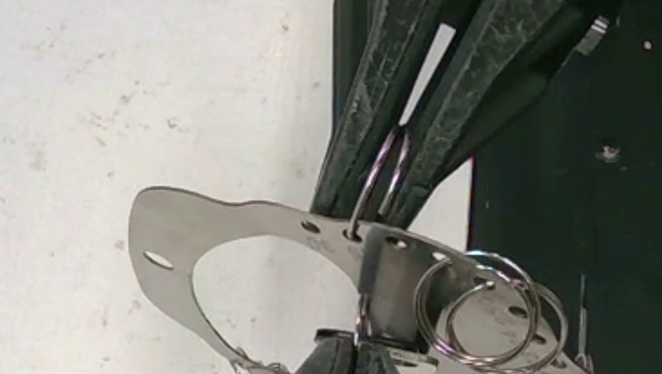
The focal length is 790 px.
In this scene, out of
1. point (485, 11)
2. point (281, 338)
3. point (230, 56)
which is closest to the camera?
point (485, 11)

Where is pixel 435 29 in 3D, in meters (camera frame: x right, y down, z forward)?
(0.020, -0.030, 0.152)

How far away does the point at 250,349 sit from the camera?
0.417 meters

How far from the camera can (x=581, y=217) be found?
0.421 m

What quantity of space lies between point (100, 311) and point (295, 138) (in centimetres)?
14.6

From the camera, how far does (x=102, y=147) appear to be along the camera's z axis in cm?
47.0

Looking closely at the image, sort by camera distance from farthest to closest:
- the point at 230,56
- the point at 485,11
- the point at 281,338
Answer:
the point at 230,56 → the point at 281,338 → the point at 485,11

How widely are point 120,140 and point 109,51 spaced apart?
0.060 m

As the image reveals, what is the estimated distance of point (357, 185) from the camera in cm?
15.2

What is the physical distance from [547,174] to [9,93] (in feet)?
1.055

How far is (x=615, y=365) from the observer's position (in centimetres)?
39.1

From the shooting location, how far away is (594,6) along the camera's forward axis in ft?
0.576

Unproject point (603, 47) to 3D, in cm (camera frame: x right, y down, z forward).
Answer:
(15.9, -8.1, 45.6)

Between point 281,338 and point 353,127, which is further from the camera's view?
point 281,338

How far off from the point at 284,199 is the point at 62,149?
136mm

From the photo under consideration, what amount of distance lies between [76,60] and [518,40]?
39.7cm

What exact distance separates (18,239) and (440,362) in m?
0.362

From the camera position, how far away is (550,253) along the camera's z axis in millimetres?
416

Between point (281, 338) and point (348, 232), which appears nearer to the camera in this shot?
point (348, 232)

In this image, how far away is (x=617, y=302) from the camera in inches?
15.85

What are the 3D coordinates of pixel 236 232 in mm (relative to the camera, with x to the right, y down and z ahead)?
(-20, 10, 170)

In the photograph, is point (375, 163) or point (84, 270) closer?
point (375, 163)

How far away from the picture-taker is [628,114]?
17.30 inches
